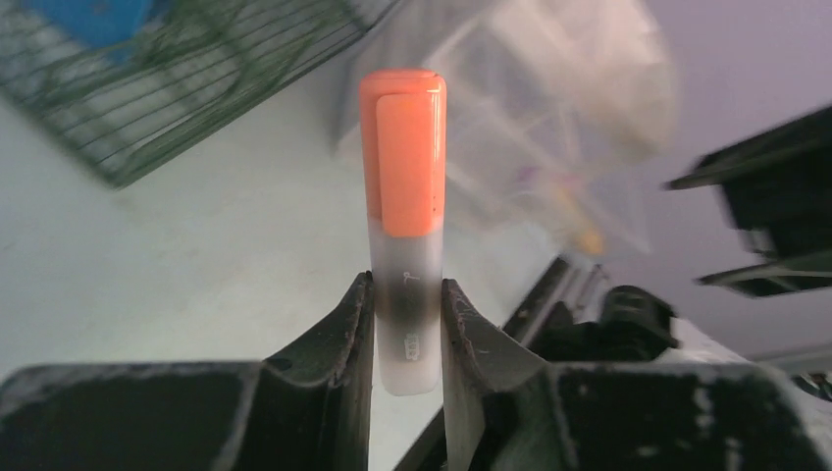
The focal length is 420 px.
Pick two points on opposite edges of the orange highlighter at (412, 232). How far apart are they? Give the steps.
Actual size ~ 2.2 cm
Endpoints: (369, 232), (442, 232)
Size in the image = 442 - 369 = 73 px
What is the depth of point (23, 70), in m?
0.257
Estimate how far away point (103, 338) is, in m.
0.237
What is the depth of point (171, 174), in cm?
29.9
